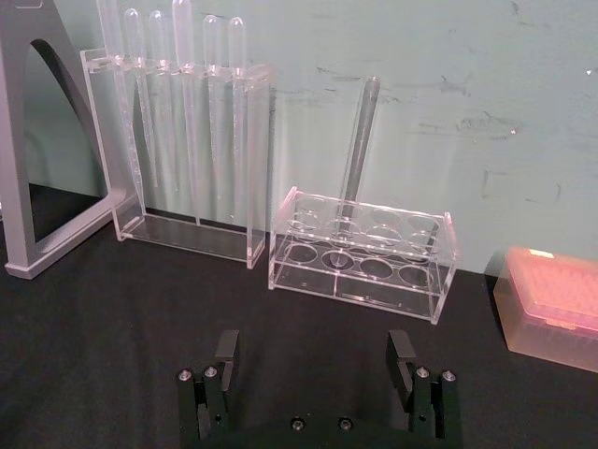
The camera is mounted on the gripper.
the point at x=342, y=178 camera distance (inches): 14.8
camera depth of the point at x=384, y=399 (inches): 10.1
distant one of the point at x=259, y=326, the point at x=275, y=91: point at x=275, y=91
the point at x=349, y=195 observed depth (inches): 14.9
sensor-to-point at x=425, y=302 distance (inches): 13.3
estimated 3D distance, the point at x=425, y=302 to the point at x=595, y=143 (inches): 7.6
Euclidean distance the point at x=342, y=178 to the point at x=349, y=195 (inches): 0.7
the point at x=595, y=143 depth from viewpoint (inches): 11.9
